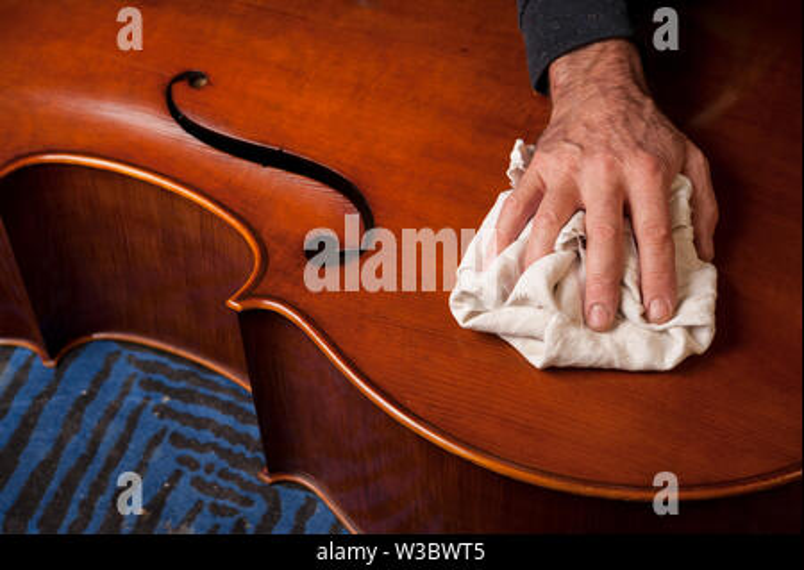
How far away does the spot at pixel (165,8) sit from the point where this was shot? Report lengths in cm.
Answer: 119.8 cm.
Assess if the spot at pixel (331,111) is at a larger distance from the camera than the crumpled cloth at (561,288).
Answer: Yes.
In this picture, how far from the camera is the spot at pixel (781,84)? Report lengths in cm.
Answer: 110.4 cm.
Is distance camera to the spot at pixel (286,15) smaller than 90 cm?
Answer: No.
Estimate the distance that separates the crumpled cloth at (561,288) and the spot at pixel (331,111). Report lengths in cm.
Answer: 31.1 cm.
